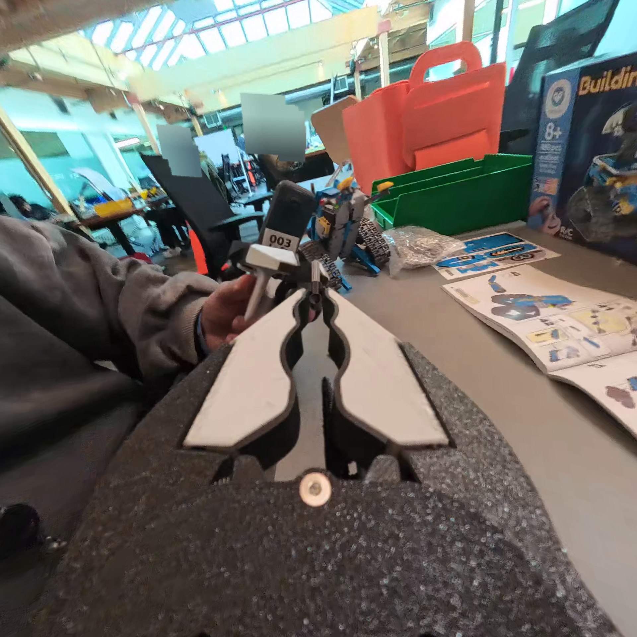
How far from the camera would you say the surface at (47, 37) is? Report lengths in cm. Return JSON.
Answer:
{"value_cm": 344.2}
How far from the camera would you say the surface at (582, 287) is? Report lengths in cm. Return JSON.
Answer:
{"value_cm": 31.9}
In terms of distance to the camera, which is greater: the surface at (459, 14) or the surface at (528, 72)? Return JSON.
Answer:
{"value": "surface at (459, 14)"}
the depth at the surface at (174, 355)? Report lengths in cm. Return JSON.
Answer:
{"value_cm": 32.6}
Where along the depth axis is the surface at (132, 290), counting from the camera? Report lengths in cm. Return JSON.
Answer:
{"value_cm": 35.7}
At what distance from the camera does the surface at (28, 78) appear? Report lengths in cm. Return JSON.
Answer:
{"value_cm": 427.9}
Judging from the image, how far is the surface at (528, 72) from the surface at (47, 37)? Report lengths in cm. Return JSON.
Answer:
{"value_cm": 559.6}
